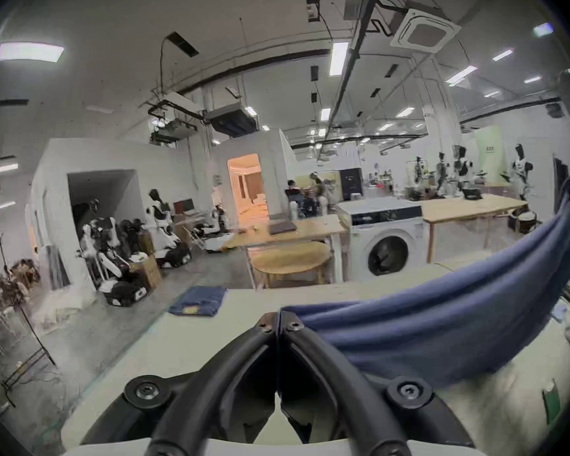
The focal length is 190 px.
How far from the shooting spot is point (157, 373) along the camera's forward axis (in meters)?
0.378

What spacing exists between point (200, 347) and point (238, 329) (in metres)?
0.157

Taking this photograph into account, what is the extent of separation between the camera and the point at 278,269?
4.673 feet

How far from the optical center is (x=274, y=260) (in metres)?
1.574

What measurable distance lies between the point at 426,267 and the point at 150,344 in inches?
51.21

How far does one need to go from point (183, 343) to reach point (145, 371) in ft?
0.603

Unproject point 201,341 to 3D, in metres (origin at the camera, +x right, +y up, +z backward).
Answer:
(-0.294, -0.407, -0.546)

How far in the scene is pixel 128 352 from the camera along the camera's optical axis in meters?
0.437

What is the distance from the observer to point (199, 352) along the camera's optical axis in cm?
49.9

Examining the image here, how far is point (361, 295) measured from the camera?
724 millimetres

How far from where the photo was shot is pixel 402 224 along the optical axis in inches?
47.94

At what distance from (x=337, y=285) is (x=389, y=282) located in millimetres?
244

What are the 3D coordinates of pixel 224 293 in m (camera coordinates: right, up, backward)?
(-0.299, -0.328, -0.864)

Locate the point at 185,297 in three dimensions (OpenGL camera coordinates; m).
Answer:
(-0.484, -0.343, -0.800)

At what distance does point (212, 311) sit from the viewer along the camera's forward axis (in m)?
0.720

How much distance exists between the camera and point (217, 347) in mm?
523
